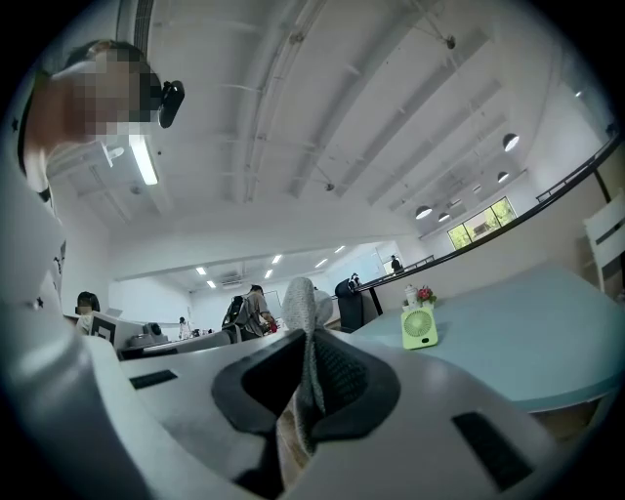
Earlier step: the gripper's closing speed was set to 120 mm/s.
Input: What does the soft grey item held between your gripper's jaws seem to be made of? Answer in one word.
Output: Fabric
Input: Tell me which of the grey cloth at 304,323 and the fan at 419,327 is more distant from the lens. Tell me briefly.
Output: The fan, by depth.
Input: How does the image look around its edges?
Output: The corners are dark and the view is curved, as if taken through a fisheye lens.
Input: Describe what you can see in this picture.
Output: Your gripper is holding a grey fabric item in a large white-ceilinged room, with a small green fan on a pale blue-green table to the right, a person with a blurred face at the upper left and other people in the background.
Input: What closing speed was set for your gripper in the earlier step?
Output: The closing speed was set to 120 mm/s.
